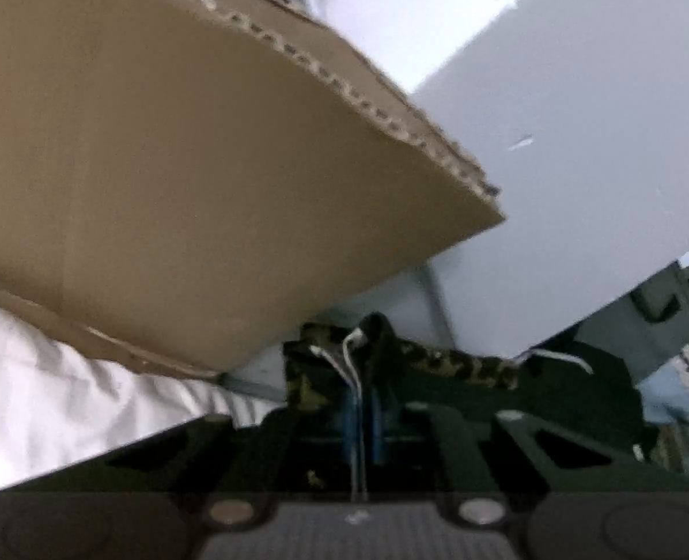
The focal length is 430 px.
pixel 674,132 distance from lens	155 millimetres
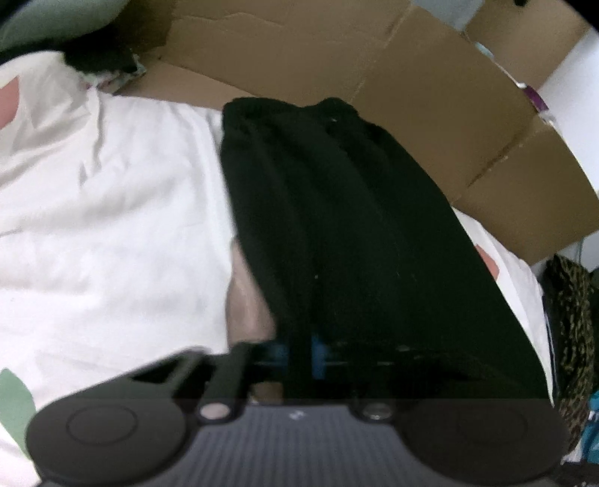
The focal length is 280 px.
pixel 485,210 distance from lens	352 millimetres
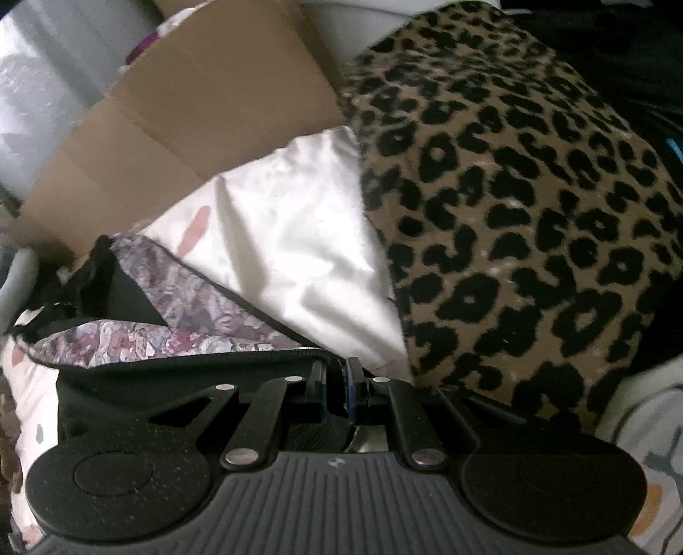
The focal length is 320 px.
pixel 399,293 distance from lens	162 millimetres
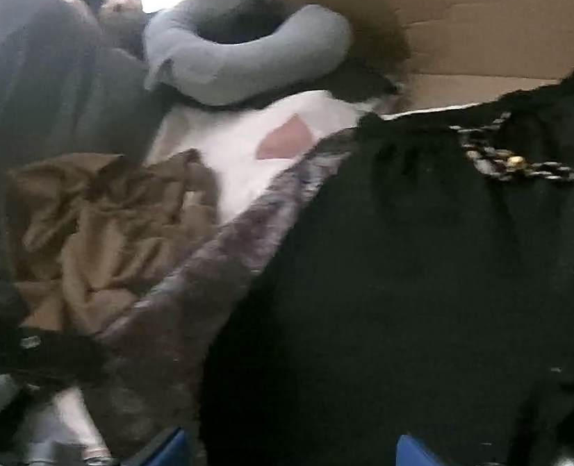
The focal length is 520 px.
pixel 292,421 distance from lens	346 millimetres
